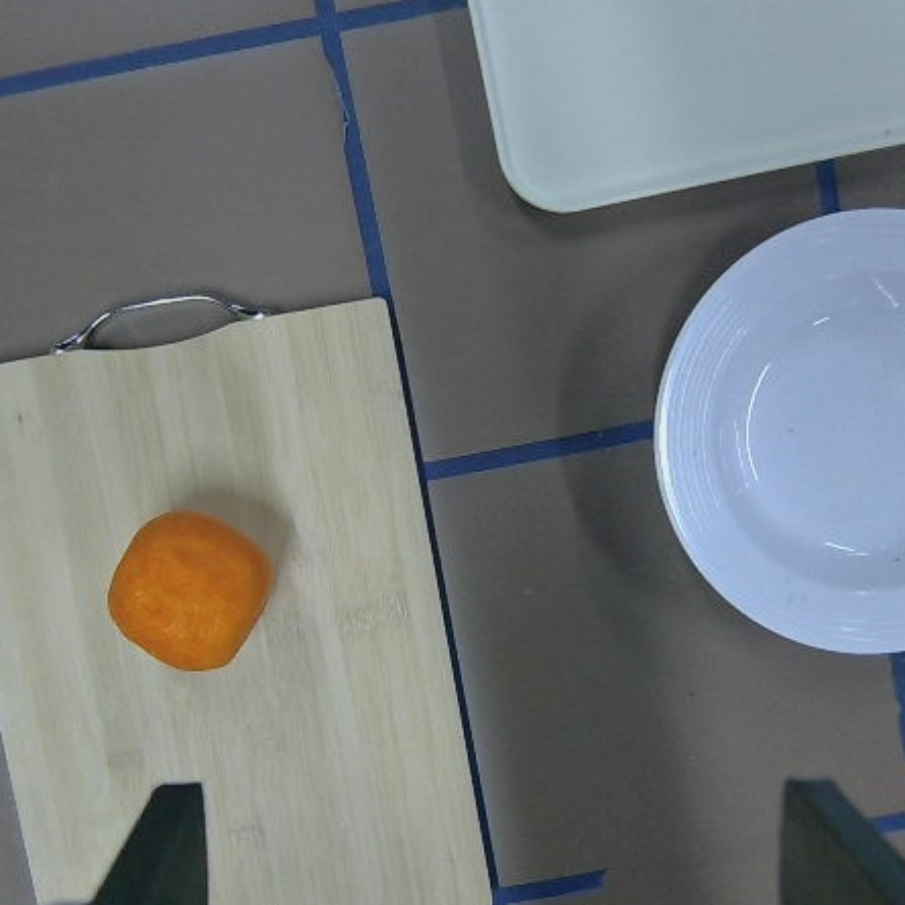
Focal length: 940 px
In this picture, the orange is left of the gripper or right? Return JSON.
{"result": "left"}

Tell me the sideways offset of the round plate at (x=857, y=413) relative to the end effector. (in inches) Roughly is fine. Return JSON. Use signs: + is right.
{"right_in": 9}

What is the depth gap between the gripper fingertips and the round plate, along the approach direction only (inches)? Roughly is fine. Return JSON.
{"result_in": 14}

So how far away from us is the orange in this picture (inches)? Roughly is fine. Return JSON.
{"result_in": 17}

